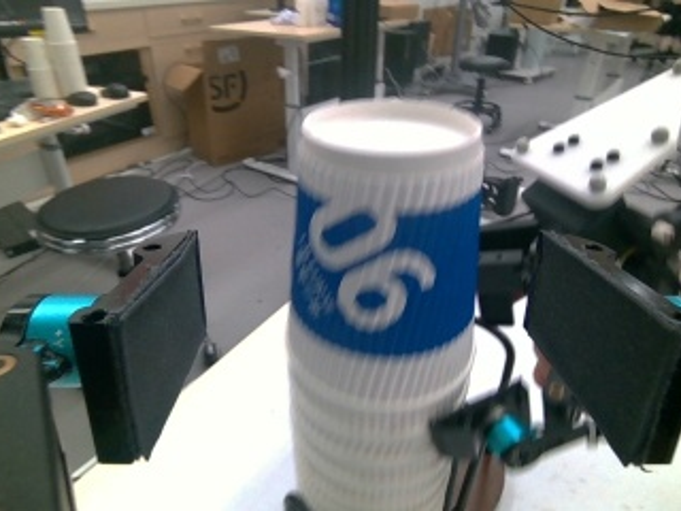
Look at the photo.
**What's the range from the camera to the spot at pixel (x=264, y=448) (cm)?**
39.8

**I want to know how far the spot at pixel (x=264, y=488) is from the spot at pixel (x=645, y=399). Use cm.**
35.8

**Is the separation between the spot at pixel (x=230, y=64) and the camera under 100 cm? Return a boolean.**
false

